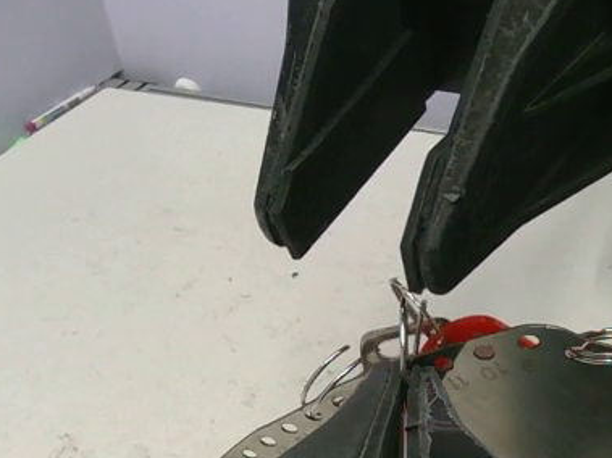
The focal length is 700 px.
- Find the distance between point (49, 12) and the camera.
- 970mm
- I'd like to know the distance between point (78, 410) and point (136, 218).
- 253mm
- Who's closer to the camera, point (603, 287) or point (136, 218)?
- point (603, 287)
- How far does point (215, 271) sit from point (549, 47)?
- 543mm
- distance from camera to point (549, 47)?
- 129mm
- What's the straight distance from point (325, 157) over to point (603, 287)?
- 493mm
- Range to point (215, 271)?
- 652mm
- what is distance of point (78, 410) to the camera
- 531mm
